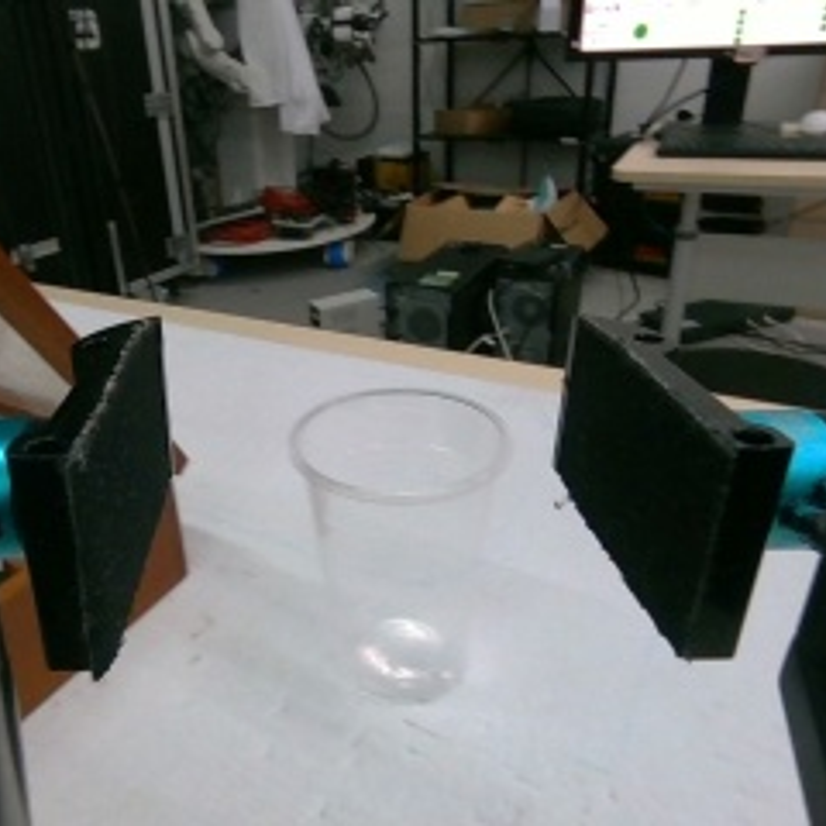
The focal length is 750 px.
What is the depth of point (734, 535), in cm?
7.6
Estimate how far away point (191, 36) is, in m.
2.620
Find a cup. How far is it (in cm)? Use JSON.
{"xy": [400, 452], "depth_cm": 26.9}
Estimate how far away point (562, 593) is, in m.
0.307
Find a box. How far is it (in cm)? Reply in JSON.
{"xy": [469, 215], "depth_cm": 259.0}
